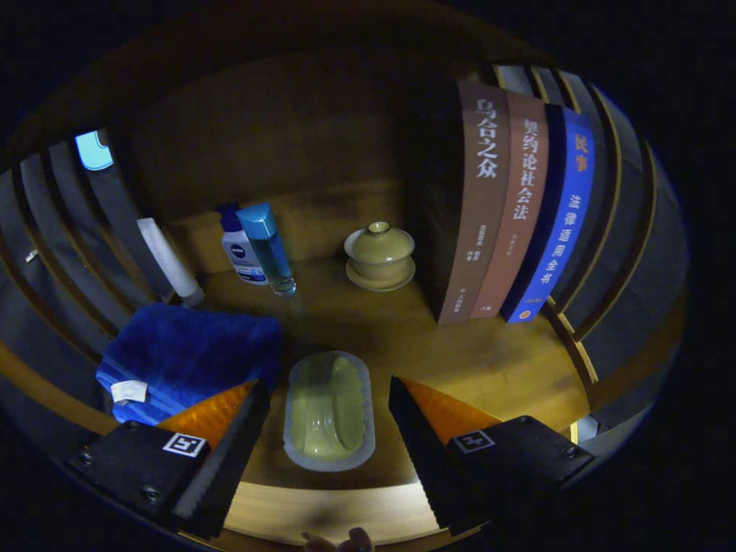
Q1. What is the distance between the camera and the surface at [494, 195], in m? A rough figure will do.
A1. Estimated at 0.16 meters.

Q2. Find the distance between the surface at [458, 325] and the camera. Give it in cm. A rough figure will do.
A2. The camera is 26 centimeters from the surface at [458, 325].

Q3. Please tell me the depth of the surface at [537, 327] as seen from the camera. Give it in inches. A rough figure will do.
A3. 10 inches from the camera.

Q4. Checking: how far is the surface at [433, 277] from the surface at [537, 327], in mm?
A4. 151 millimeters or so.

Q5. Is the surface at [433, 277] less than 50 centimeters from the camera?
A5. Yes

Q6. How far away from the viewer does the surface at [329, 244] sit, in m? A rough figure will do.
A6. 0.35 meters or so.

